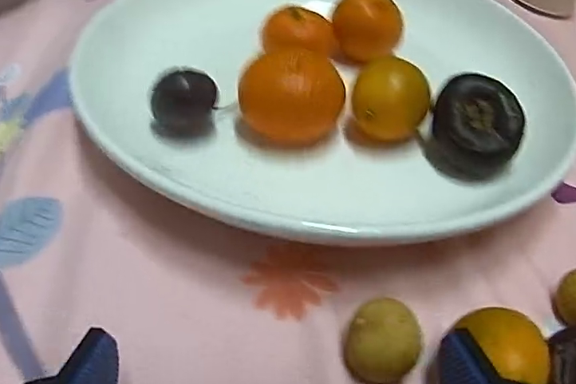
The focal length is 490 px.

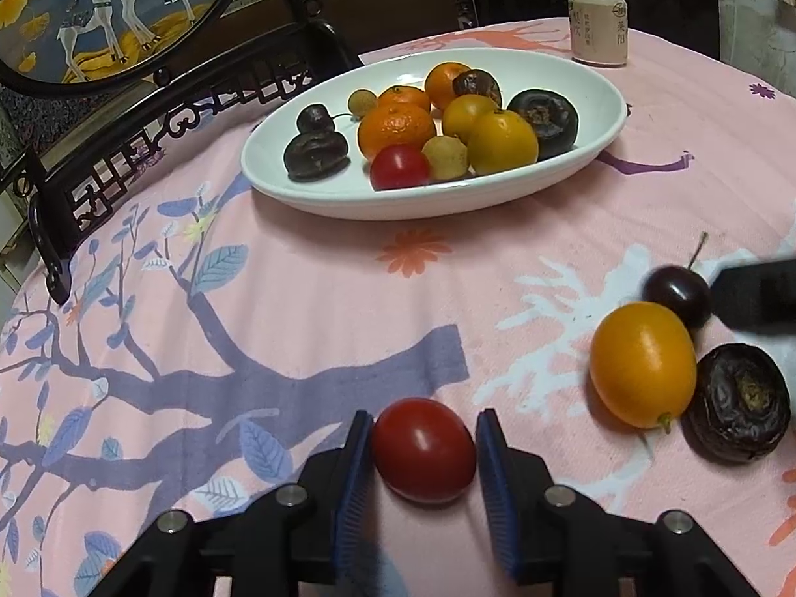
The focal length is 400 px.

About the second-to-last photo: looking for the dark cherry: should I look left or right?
left
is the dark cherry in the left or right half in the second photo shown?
right
